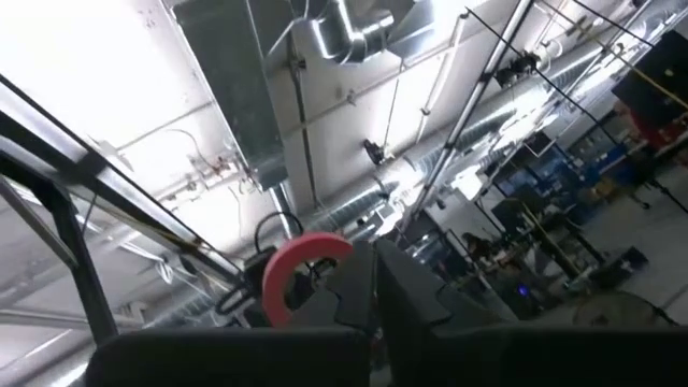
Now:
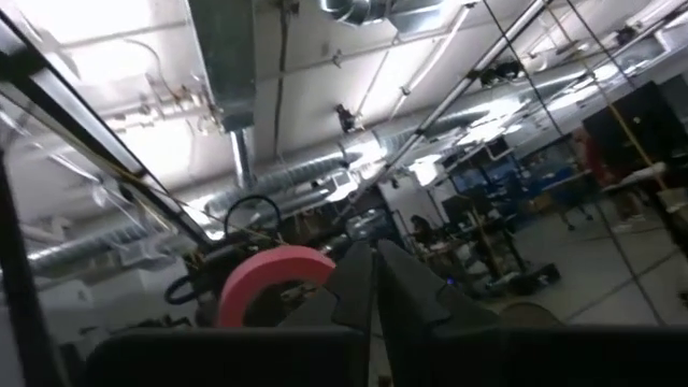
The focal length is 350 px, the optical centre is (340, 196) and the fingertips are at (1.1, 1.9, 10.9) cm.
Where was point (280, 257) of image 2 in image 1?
[300, 241]
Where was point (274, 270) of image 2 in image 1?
[297, 256]
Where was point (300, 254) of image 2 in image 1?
[319, 235]
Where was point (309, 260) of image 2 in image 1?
[328, 240]
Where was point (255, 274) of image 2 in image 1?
[280, 263]
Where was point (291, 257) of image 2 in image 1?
[311, 239]
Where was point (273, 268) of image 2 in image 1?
[296, 253]
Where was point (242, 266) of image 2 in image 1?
[270, 261]
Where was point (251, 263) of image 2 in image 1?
[276, 255]
